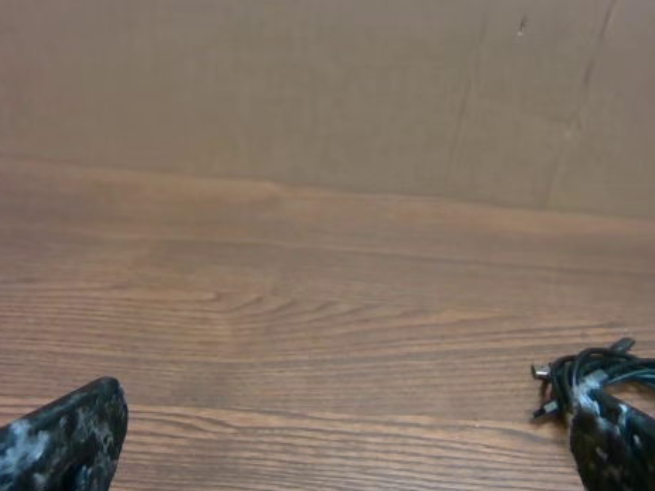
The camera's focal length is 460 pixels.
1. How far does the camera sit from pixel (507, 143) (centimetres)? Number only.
58.7
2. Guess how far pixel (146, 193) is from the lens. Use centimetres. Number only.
55.8
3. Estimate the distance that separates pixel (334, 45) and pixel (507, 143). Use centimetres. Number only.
25.3
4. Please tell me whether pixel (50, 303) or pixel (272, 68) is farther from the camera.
pixel (272, 68)
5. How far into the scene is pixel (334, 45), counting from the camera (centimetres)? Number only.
53.7
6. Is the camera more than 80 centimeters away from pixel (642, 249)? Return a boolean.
False
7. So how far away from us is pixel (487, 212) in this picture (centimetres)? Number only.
59.7
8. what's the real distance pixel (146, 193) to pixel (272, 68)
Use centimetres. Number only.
21.1
